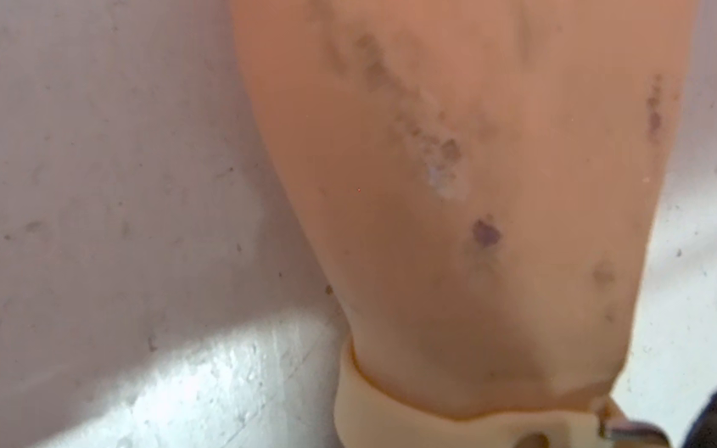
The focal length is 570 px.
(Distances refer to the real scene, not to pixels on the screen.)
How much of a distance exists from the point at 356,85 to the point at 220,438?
0.08 meters

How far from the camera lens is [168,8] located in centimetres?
9.3

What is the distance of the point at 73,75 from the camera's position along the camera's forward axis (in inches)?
3.52

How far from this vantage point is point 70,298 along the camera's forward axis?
0.10m

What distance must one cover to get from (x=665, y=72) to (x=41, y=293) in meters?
0.11

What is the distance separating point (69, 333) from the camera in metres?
0.10

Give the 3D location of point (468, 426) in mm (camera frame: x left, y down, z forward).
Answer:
(-19, 32, 102)

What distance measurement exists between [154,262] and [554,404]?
0.251 ft

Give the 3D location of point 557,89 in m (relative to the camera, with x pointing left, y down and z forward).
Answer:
(-0.031, -0.020, 0.089)

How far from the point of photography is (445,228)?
0.09 m

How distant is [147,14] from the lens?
0.300 feet

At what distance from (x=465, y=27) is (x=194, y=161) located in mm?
54

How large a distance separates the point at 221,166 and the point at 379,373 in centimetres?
4.6

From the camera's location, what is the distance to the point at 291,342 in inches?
4.97

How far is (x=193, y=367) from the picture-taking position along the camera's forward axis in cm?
11.7

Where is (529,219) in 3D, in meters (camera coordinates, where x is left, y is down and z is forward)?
(-0.027, -0.001, 0.092)

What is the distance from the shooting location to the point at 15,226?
0.305 feet
